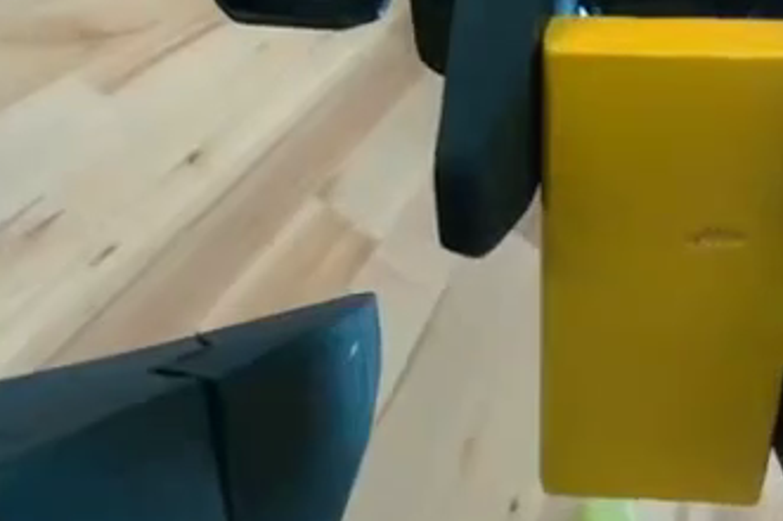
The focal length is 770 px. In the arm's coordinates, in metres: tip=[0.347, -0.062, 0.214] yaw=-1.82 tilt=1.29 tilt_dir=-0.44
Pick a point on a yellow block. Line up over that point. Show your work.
Yellow block: pixel (691, 254)
Going straight down, the gripper lands at: (565, 326)
Offset right in the image ≈ -0.005 m (as if seen from straight overhead; perspective puts the point's pixel right of the landing spot)
Offset up in the image ≈ -0.010 m (as if seen from straight overhead; perspective puts the point's pixel above the landing spot)
Image right, in the arm's axes = (cos(yaw), sin(yaw)) = (cos(-1.82), sin(-1.82)) = (-0.247, -0.969)
Image up, in the arm's axes = (-sin(yaw), cos(yaw)) = (0.969, -0.247)
Move = offset right · image right + offset up · image up = -0.005 · (-0.247, -0.969) + (-0.010) · (0.969, -0.247) = (-0.008, 0.007) m
New position = tip + move = (0.347, -0.062) + (-0.008, 0.007) = (0.339, -0.055) m
Length of the move = √((-0.008)² + 0.007²) = 0.011 m
Lined up before the move (within 0.02 m)? 0.011 < 0.02, so yes
